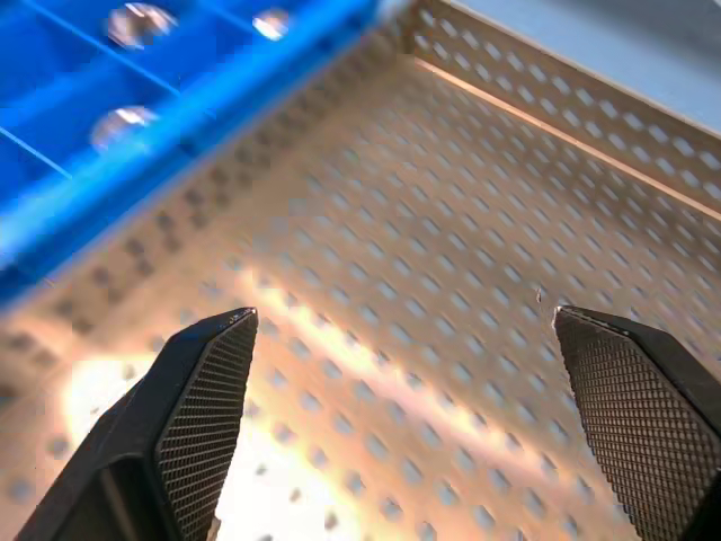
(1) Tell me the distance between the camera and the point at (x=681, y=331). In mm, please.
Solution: Its depth is about 255 millimeters.
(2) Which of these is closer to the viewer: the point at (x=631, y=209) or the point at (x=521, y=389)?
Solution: Going with the point at (x=521, y=389).
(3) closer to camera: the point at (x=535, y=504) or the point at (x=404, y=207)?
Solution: The point at (x=535, y=504) is closer.
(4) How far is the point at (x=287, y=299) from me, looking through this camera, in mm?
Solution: Looks like 232 millimeters.
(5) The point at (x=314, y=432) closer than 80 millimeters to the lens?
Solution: No.
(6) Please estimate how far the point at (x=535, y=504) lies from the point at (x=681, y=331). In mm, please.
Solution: They're about 141 millimeters apart.
